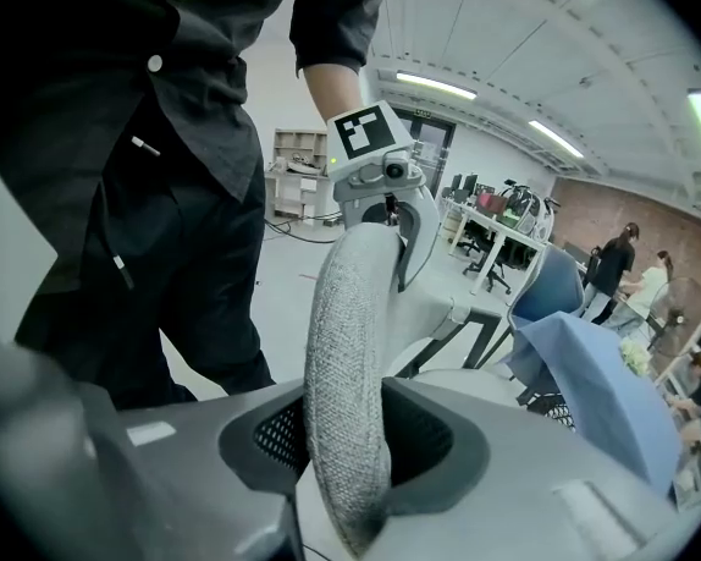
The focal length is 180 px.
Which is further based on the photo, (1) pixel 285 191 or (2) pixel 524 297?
(1) pixel 285 191

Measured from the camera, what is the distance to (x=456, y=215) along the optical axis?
3211 mm

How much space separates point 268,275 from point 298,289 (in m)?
0.317

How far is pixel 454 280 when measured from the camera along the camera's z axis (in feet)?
6.385

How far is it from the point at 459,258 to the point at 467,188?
46.77 inches

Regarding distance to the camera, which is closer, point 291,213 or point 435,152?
point 291,213

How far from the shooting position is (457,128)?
3.346 metres

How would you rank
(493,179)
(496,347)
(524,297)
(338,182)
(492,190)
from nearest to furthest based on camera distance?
(338,182) → (524,297) → (496,347) → (492,190) → (493,179)

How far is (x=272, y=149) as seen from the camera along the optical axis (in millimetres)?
2252

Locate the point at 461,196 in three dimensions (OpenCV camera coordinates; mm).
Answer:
(1836, -1432, 2651)

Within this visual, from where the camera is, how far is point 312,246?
204.8 cm

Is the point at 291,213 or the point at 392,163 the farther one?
the point at 291,213

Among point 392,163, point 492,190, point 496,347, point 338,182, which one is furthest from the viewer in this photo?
point 492,190

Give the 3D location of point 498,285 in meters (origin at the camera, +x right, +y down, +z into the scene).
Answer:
(1.964, 0.052, 2.027)

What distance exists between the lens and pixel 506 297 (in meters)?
1.794

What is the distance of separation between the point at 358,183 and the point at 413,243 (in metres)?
0.085

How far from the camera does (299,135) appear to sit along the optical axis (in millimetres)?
2082

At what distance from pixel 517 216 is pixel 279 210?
118.09 inches

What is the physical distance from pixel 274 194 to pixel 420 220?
2.965 meters

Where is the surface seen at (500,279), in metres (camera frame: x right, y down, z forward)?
(1.896, -0.029, 1.936)

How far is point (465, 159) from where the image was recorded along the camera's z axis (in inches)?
143.33

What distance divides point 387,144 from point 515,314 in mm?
1009

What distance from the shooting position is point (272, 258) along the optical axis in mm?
1706
